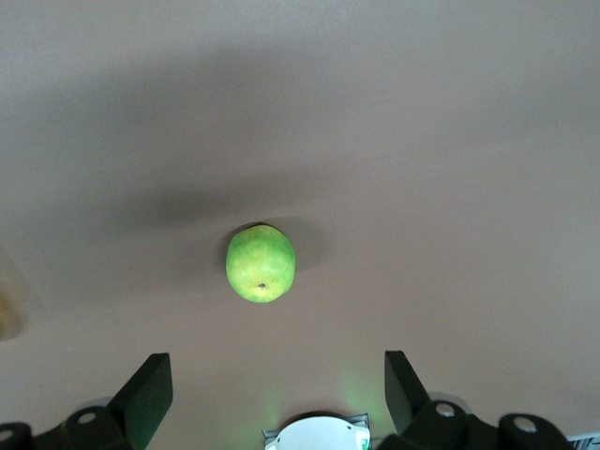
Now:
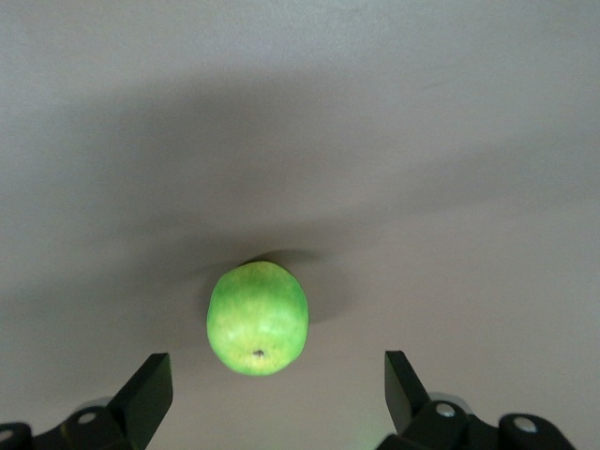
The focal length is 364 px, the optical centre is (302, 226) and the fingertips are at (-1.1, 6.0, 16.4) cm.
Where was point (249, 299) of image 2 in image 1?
[255, 249]
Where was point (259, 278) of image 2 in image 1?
[261, 236]
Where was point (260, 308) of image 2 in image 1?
[263, 254]
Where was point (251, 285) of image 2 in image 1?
[256, 240]
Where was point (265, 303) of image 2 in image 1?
[266, 251]
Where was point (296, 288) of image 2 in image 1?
[286, 242]
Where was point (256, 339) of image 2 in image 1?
[260, 275]
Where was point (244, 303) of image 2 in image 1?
[252, 252]
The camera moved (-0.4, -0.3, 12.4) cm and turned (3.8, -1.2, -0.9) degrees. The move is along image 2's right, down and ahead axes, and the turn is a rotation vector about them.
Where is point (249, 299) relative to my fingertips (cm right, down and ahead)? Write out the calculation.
Match in image 1: (255, 249)
Lens distortion: small
With the camera's turn undone = (255, 249) rotated by (-3.8, 1.2, 0.9) degrees = (262, 273)
Parallax in y = 273 − 299 = -26 px
Pixels from centre = 273 − 226 = 47 px
Depth = (focal length × move down − pixels from centre × move ahead) ÷ parallax = (364 × (-0.3) − 47 × 12.4) ÷ (-26) = (-109.2 − 582.8) ÷ (-26) = -692 ÷ (-26) = 26.6 cm
Right of the camera = (x − centre x) × depth ÷ focal length = (249 − 302) × 26.6 ÷ 364 = -3.9 cm
Down from the camera = (y − centre y) × depth ÷ focal length = (299 − 226) × 26.6 ÷ 364 = 5.3 cm
Offset = (right, down, depth) − fingertips = (-3.9, 5.3, 26.6) − (-1.1, 6.0, 16.4) = (-2.8, -0.7, 10.2) cm
Would closing now pinch that exact spot? no
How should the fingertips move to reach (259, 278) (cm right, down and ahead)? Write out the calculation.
Match in image 1: (261, 236)
Lens distortion: small, but the parallax is too slight for a reliable depth
Depth by eye ≈ 27.1 cm
Right of the camera = (x − centre x) × depth ÷ focal length = (259 − 302) × 27.1 ÷ 364 = -3.2 cm
Down from the camera = (y − centre y) × depth ÷ focal length = (278 − 226) × 27.1 ÷ 364 = 3.9 cm
Offset = (right, down, depth) − fingertips = (-3.2, 3.9, 27.1) − (-1.1, 6.0, 16.4) = (-2.1, -2.1, 10.7) cm
Would closing now pinch that exact spot? no
